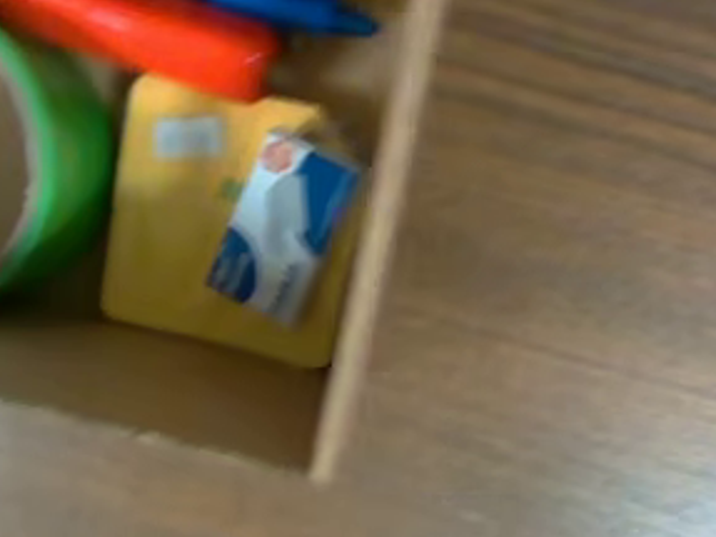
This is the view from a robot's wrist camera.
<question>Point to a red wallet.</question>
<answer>I don't see any red wallet in this image.</answer>
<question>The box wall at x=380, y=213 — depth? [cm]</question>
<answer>Somewhere near 16.9 centimeters.</answer>
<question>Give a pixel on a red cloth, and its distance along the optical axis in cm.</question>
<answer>This image doesn't seem to have a red cloth in it.</answer>
